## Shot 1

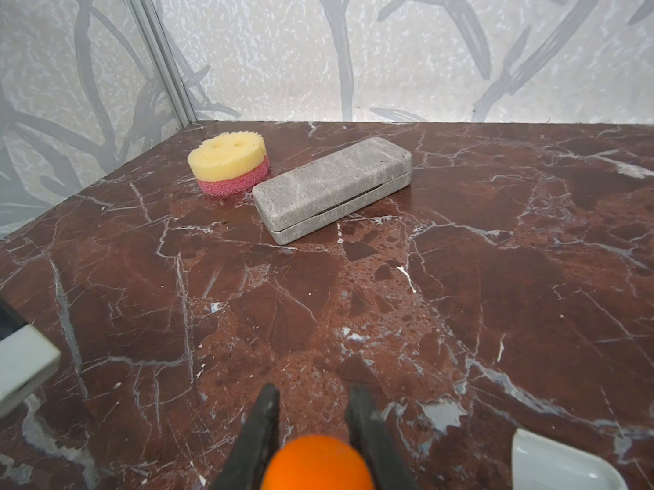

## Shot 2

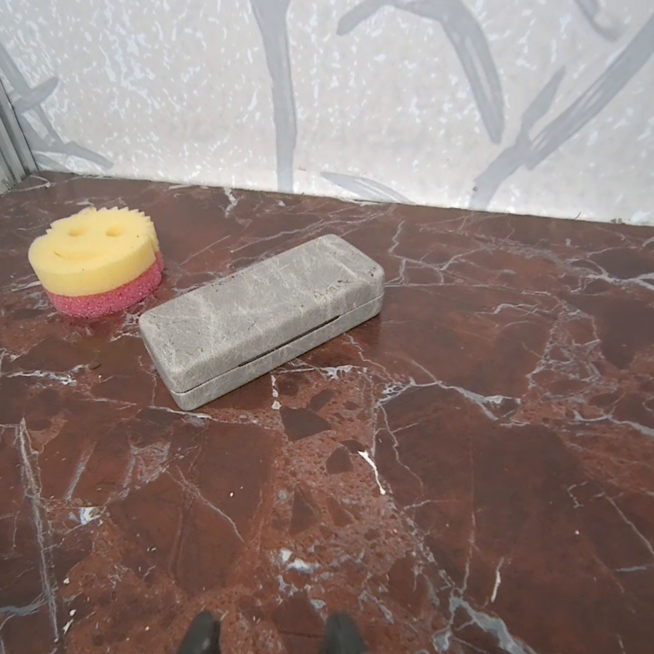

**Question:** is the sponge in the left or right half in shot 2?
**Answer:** left

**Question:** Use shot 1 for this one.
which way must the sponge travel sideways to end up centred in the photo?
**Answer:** right

